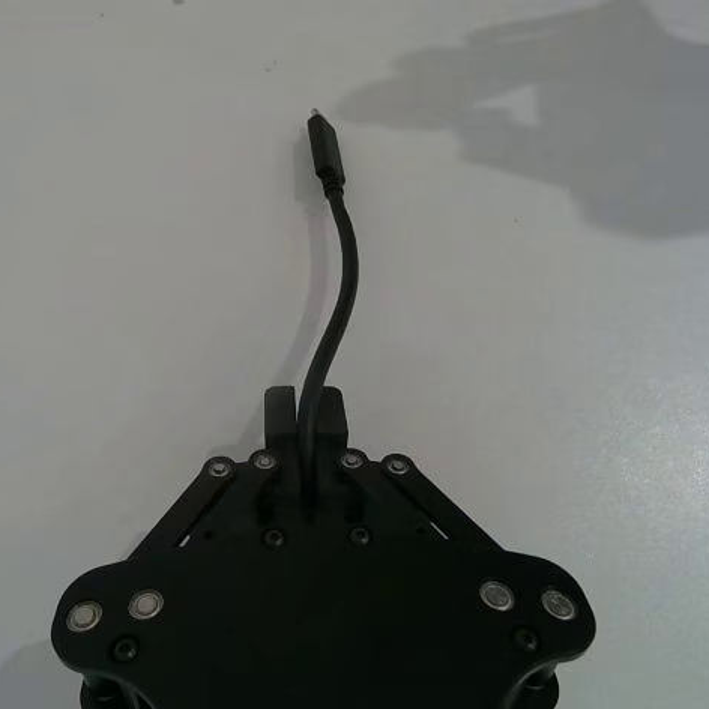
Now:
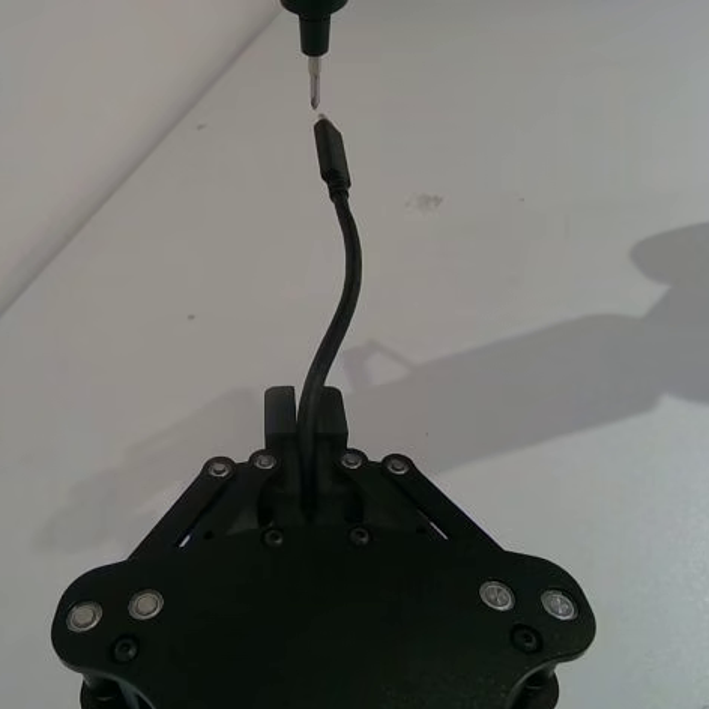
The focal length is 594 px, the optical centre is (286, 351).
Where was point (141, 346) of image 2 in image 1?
[109, 35]
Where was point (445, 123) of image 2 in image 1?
out of view
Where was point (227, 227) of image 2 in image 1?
out of view
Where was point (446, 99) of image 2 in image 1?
out of view
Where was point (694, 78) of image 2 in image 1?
out of view
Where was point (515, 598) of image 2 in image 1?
on the gripper
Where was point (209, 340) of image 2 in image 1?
[214, 43]
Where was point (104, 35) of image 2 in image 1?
out of view
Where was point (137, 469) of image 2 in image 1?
[91, 216]
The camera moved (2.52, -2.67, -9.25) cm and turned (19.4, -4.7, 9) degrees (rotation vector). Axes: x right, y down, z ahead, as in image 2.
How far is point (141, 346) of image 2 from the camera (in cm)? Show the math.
In image 1: (109, 35)
Lens distortion: small
Without the rotation = (109, 35) rotated by (-19.4, 4.7, -9) degrees = (149, 287)
Disparity in y = 287 − 346 = -59 px
Pixels from centre = 287 − 351 = -64 px
Depth = (focal length × move down − pixels from centre × move ahead) ÷ disparity = (594 × (-2.67) − (-64) × (-9.25)) ÷ (-59) = (-1585.98 − 592) ÷ (-59) = -2177.98 ÷ (-59) = 36.9 cm
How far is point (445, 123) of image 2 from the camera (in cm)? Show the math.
In image 1: out of view, so can't triangulate
Depth ≈ 42.8 cm
